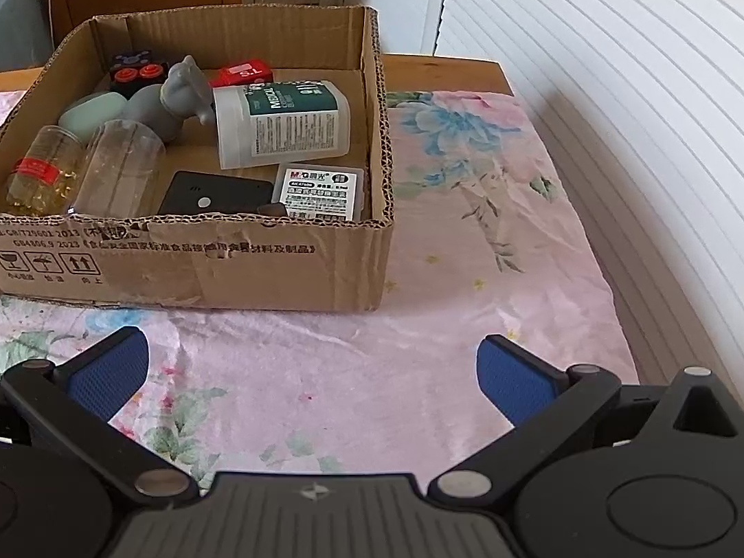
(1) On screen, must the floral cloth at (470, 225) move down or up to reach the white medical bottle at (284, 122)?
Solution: up
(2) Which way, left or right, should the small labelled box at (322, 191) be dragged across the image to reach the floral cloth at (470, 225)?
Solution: right
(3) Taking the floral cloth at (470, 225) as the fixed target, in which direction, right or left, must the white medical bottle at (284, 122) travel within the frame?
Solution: right
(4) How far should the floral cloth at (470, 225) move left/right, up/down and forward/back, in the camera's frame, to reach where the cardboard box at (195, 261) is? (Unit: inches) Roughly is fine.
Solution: left 6 / down 1 / back 3
